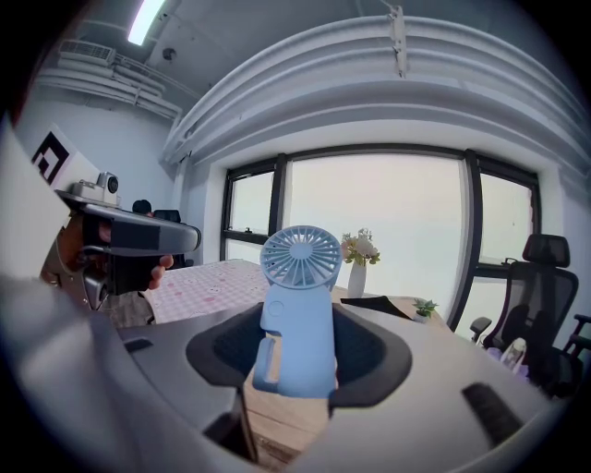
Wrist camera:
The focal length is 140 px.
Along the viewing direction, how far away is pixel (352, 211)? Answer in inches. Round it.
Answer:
43 inches.
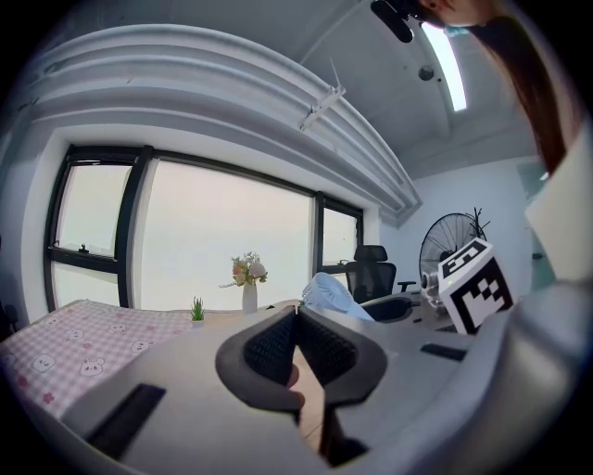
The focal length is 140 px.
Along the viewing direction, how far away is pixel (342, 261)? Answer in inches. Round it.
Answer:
70 inches.
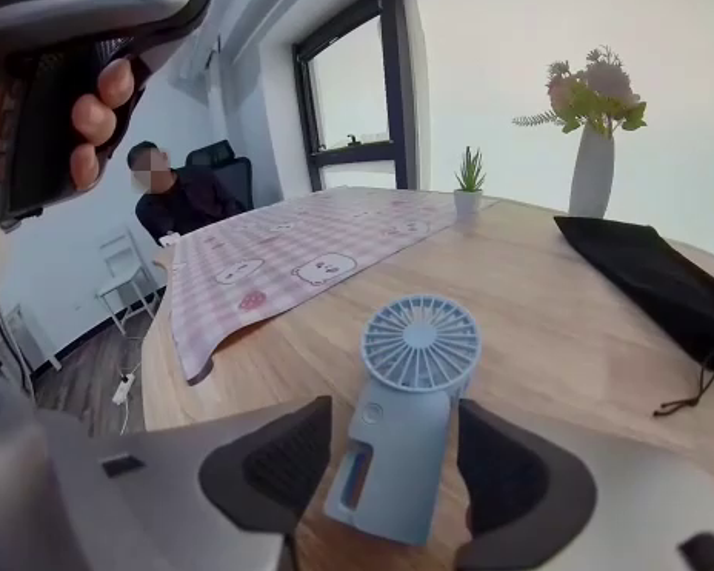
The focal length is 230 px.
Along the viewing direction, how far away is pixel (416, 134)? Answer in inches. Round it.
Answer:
40 inches.
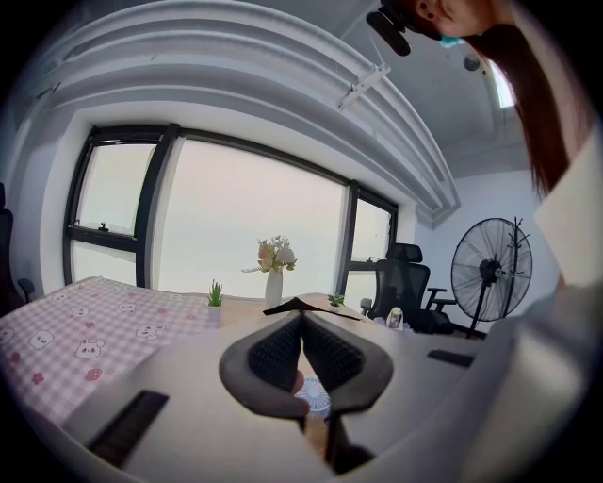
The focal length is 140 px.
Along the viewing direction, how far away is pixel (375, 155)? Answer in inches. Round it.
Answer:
45 inches.
